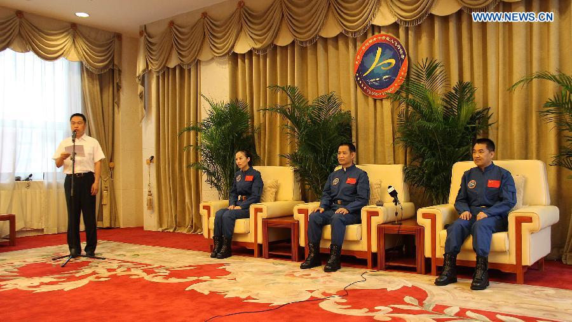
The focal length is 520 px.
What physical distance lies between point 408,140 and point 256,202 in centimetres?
184

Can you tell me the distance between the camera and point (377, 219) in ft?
15.6

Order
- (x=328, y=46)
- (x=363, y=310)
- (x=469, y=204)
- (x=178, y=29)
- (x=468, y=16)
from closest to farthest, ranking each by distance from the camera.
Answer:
(x=363, y=310) → (x=469, y=204) → (x=468, y=16) → (x=328, y=46) → (x=178, y=29)

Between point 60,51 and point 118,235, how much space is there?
9.80 ft

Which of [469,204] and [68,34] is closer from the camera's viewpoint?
[469,204]

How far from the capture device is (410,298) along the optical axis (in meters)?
3.63

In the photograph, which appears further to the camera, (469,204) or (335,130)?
(335,130)

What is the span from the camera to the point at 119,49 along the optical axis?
8922 millimetres

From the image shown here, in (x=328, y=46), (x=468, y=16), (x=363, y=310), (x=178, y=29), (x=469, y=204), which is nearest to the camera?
(x=363, y=310)

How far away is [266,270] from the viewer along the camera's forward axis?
480cm

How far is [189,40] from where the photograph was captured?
309 inches

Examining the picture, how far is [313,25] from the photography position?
6.43 meters

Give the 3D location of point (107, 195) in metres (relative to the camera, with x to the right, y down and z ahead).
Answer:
(-3.02, 0.59, 8.73)

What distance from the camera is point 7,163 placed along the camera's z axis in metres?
7.54

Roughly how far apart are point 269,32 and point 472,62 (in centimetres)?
271

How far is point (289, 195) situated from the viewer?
20.1 feet

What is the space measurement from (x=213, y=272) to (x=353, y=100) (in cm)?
268

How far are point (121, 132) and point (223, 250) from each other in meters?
4.30

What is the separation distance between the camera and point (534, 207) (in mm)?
4254

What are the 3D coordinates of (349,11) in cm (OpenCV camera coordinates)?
(75, -177, 612)

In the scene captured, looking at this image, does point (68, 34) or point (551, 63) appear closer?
point (551, 63)

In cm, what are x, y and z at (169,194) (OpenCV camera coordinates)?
(-185, 53, 819)

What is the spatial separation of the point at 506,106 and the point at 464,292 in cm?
228
